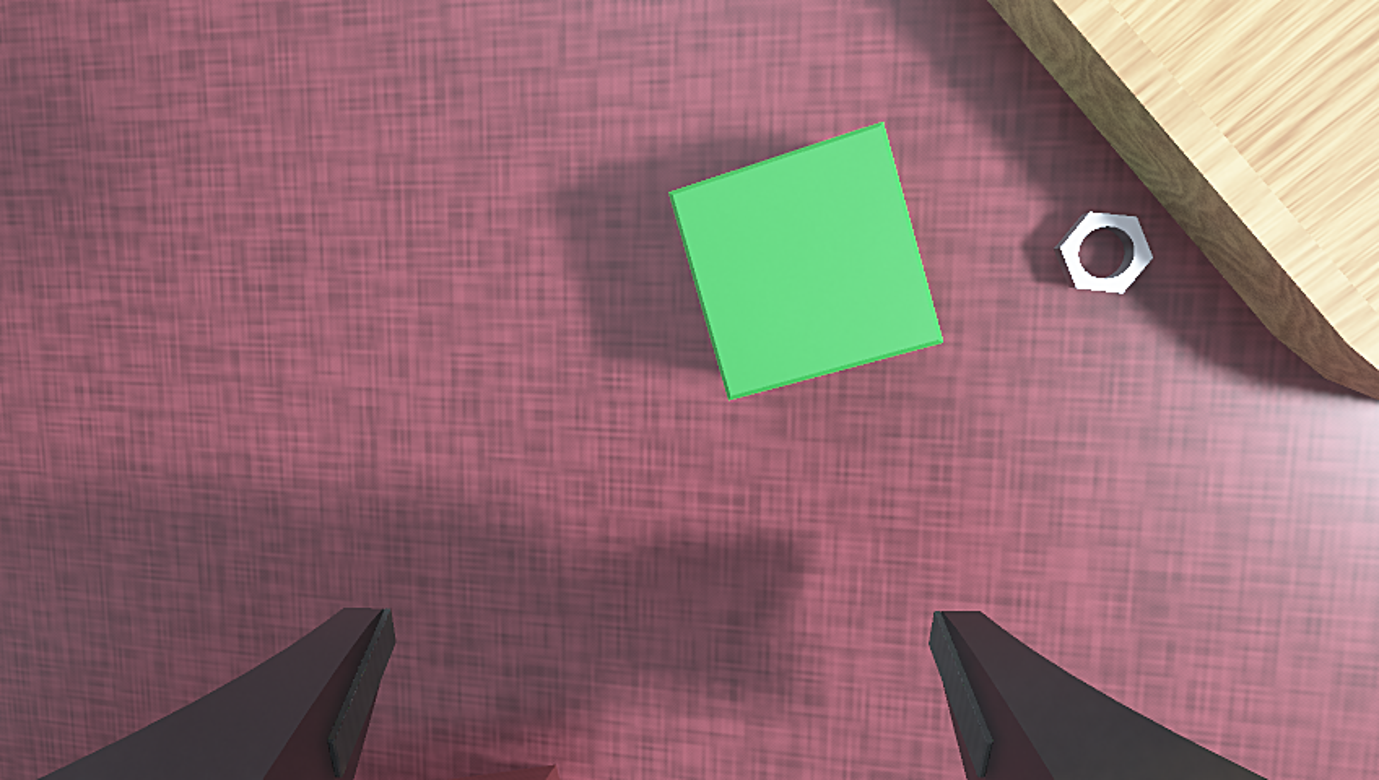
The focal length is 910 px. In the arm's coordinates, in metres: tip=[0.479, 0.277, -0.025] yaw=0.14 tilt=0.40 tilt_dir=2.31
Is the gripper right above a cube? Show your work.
Cube: at (807, 264)
Spot straight below the gripper: (715, 545)
Offset right in the image ≈ 0.019 m
Offset up in the image ≈ 0.056 m
Image right, in the arm's axes = (cos(yaw), sin(yaw)) = (cos(0.14), sin(0.14)) = (0.990, 0.140)
Image up, in the arm's axes = (-sin(yaw), cos(yaw)) = (-0.140, 0.990)
Move = offset right * image right + offset up * image up = 0.019 * (0.990, 0.140) + 0.056 * (-0.140, 0.990) = (0.011, 0.058) m
Target = tip + move = (0.479, 0.277) + (0.011, 0.058) = (0.490, 0.335) m
Length of the move = sqrt(0.011^2 + 0.058^2) = 0.059 m
Lined up (within 0.02 m)? 0.059 >= 0.02, so no
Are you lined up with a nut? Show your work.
Nut: at (1131, 260)
Spot straight below the gripper: (715, 545)
Offset right in the image ≈ 0.072 m
Offset up in the image ≈ 0.058 m
Image right, in the arm's axes = (cos(yaw), sin(yaw)) = (cos(0.14), sin(0.14)) = (0.990, 0.140)
Image up, in the arm's axes = (-sin(yaw), cos(yaw)) = (-0.140, 0.990)
Move = offset right * image right + offset up * image up = 0.072 * (0.990, 0.140) + 0.058 * (-0.140, 0.990) = (0.063, 0.068) m
Target = tip + move = (0.479, 0.277) + (0.063, 0.068) = (0.542, 0.345) m
Length of the move = sqrt(0.063^2 + 0.068^2) = 0.093 m
Lined up (within 0.02 m)? 0.093 >= 0.02, so no
